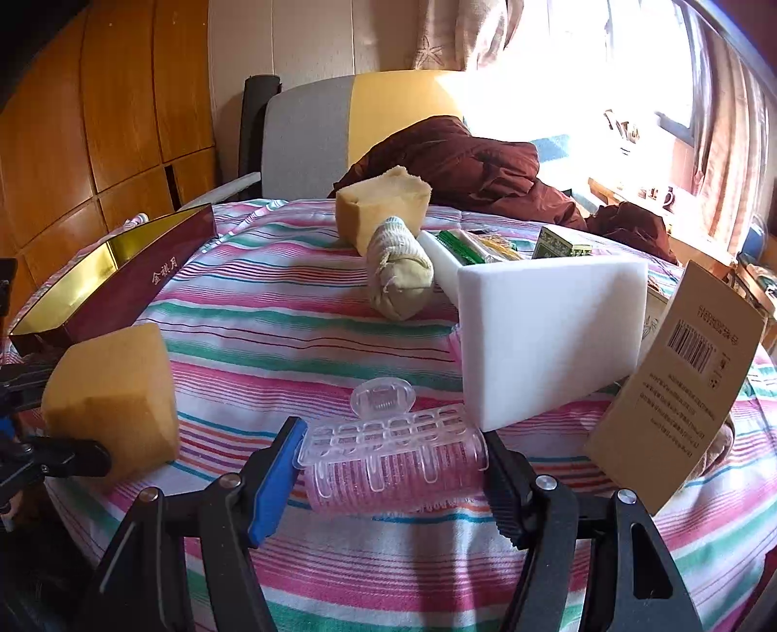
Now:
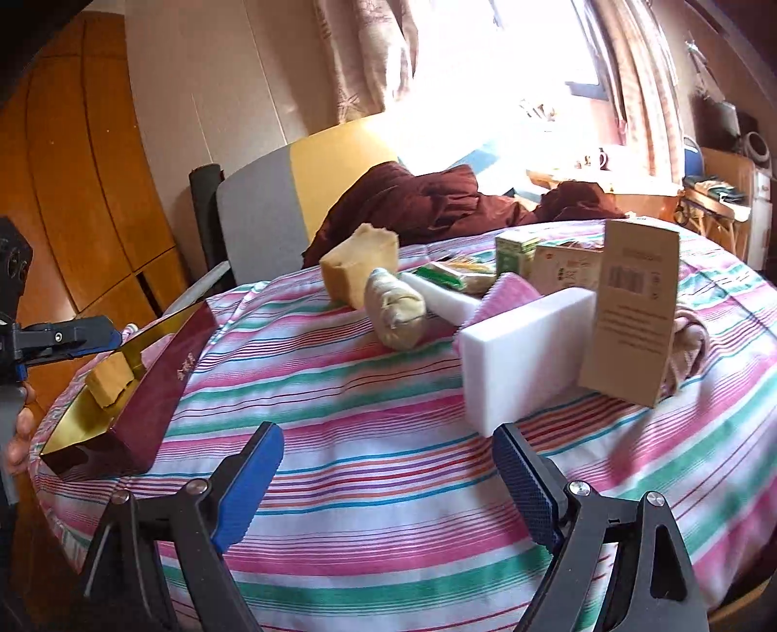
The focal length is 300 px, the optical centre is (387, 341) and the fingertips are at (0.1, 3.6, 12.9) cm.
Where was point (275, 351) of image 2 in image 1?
[257, 277]
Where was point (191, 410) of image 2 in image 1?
[150, 320]
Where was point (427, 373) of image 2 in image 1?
[408, 357]
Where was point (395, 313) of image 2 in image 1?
[392, 274]
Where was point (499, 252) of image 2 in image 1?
[542, 246]
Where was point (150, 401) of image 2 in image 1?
[117, 300]
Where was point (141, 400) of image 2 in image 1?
[108, 297]
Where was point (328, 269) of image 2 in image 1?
[342, 203]
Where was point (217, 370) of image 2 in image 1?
[193, 282]
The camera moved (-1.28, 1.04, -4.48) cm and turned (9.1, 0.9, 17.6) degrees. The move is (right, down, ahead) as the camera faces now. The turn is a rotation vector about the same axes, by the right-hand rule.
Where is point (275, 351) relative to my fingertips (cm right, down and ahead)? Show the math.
In image 1: (257, 277)
Lens distortion: too large to triangulate
Depth ≈ 30.9 cm
Right of the camera ≈ -12.1 cm
Down from the camera ≈ 1.1 cm
Offset = (right, down, depth) − fingertips = (-12.1, 1.1, 30.9) − (0.1, 3.6, 12.9) = (-12.2, -2.5, 18.0) cm
Is that point where the fingertips would close? no
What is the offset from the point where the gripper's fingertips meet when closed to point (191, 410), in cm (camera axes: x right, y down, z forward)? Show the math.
In image 1: (150, 320)
Lens distortion: too large to triangulate
Depth ≈ 24.4 cm
Right of the camera ≈ -19.4 cm
Down from the camera ≈ 6.8 cm
Offset = (right, down, depth) − fingertips = (-19.4, 6.8, 24.4) − (0.1, 3.6, 12.9) = (-19.5, 3.2, 11.5) cm
Is that point where the fingertips would close? no
